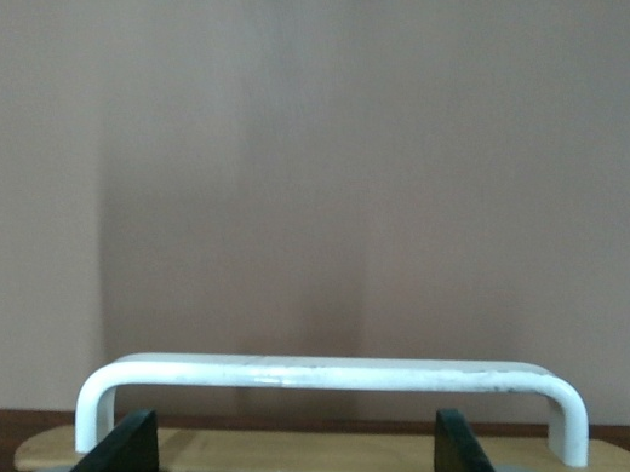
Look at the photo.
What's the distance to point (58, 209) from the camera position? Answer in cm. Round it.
29 cm
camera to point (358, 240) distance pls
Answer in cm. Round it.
29 cm
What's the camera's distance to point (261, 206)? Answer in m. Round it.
0.29 m
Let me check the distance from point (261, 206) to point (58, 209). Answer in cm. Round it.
13 cm
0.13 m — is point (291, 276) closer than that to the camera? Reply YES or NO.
NO
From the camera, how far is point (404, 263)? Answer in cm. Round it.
29 cm
